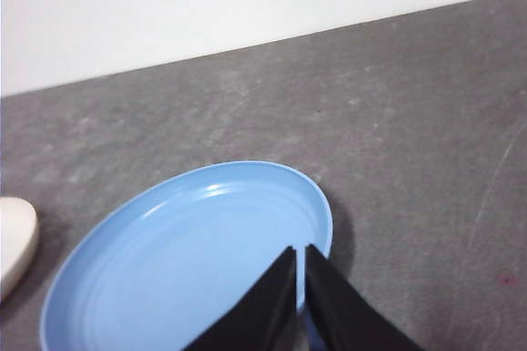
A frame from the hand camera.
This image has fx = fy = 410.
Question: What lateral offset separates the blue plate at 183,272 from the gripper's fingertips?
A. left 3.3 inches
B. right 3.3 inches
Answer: A

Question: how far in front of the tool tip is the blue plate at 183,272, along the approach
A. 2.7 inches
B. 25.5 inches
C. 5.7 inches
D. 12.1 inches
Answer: C

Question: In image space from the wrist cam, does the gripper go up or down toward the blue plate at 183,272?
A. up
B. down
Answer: B

